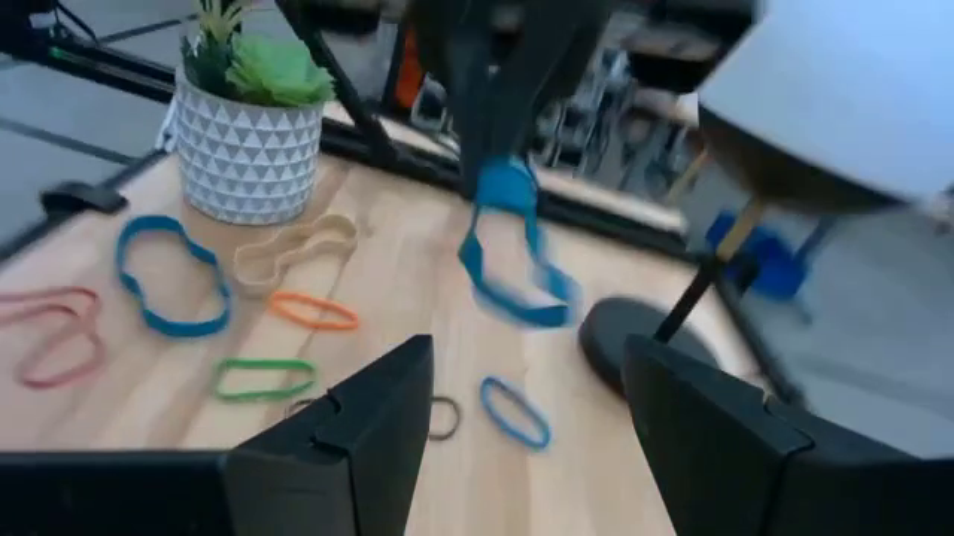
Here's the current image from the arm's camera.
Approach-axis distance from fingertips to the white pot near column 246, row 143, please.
Estimated 34.5 cm.
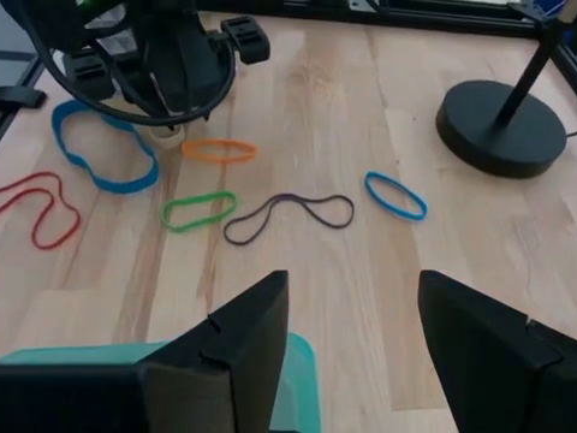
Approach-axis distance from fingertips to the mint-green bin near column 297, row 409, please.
Estimated 11.5 cm.
